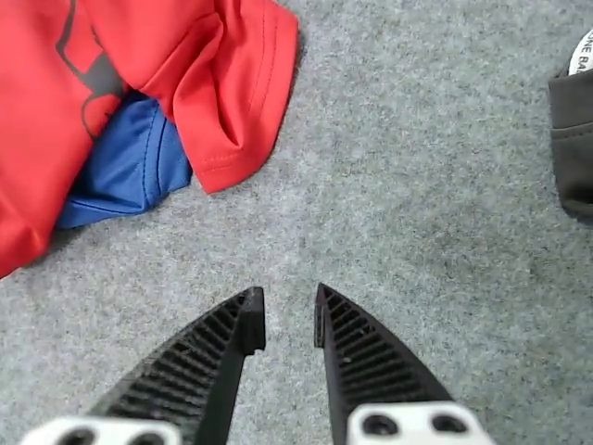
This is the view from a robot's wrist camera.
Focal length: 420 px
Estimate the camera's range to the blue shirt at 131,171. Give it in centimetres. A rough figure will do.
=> 21 centimetres.
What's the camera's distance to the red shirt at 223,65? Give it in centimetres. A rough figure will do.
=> 21 centimetres.
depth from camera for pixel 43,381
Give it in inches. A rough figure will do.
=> 9 inches.
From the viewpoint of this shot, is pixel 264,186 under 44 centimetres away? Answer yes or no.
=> Yes.
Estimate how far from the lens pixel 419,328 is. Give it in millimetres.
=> 199 millimetres.
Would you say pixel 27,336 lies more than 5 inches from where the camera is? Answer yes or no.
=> Yes.
